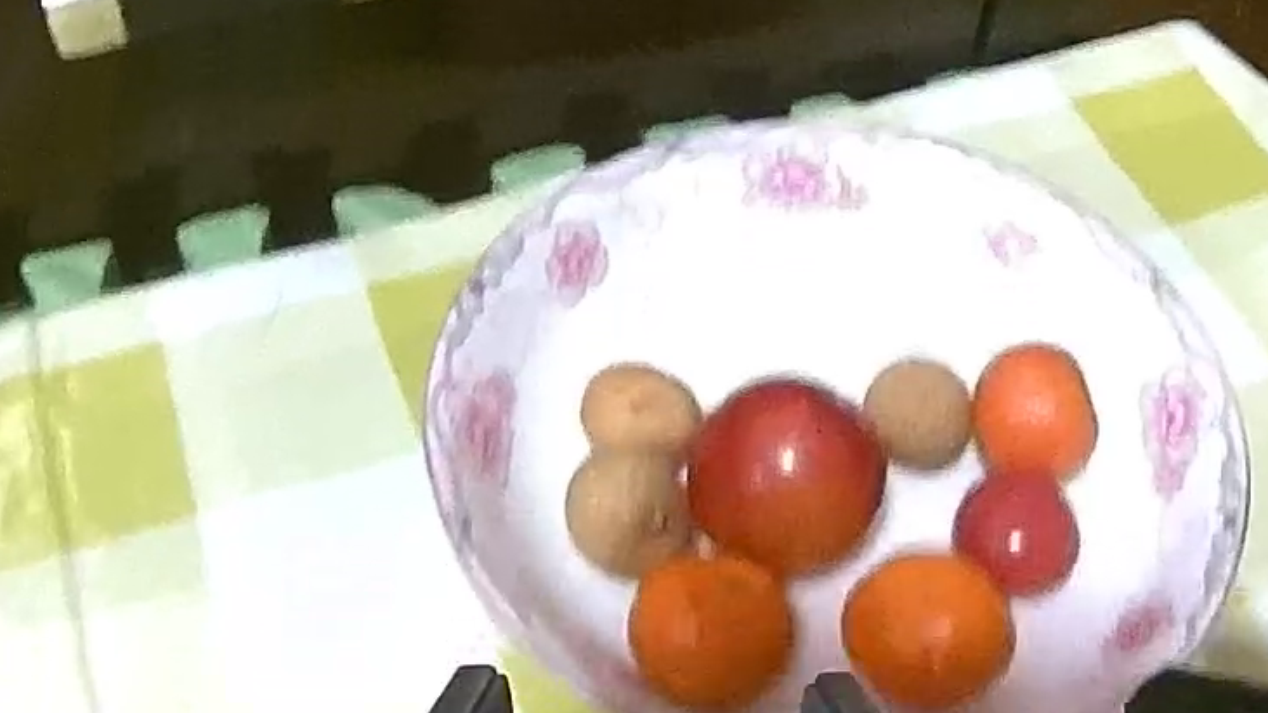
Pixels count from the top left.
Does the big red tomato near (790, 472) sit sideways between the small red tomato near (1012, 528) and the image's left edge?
yes

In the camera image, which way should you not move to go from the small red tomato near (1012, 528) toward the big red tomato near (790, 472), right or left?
right

